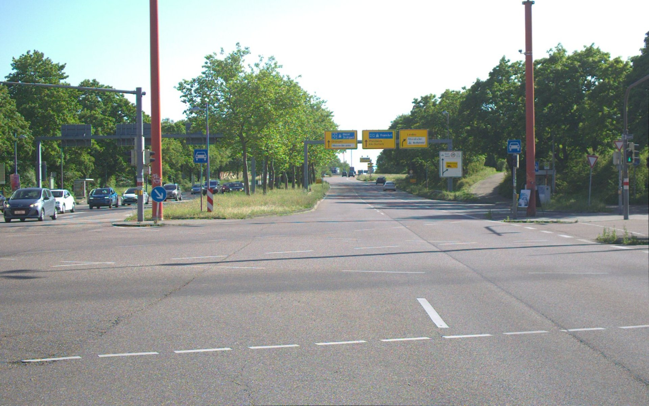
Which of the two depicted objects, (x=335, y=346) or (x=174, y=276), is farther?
(x=174, y=276)

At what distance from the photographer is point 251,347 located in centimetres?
1108

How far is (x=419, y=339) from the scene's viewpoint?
11.8m

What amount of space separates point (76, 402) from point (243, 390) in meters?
1.26

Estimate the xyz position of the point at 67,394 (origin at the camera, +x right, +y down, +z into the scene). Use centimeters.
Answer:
(-190, 145, 865)

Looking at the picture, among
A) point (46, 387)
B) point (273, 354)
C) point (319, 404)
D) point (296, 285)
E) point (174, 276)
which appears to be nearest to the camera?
point (319, 404)

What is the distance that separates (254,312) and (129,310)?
1532mm

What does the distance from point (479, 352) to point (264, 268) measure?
9.93 metres

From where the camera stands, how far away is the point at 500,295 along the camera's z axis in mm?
16145

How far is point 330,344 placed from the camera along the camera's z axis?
11.3 metres

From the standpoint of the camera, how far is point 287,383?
9145 mm

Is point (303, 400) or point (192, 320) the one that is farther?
point (192, 320)

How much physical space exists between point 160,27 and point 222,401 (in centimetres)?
4086

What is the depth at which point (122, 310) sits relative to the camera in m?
14.0

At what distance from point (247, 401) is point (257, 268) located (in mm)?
12185

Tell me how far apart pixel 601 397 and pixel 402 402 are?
1.47 metres

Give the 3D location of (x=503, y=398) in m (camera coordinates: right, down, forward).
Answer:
(1.34, 1.46, 8.55)

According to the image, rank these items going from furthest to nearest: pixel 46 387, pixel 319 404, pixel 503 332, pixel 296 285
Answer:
pixel 296 285 → pixel 503 332 → pixel 46 387 → pixel 319 404

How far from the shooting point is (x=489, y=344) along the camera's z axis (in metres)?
11.4

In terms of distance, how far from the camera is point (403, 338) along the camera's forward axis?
11770mm

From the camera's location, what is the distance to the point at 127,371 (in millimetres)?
9907

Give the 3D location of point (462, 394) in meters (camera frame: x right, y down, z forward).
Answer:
(1.05, 1.46, 8.74)

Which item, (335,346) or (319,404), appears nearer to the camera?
(319,404)
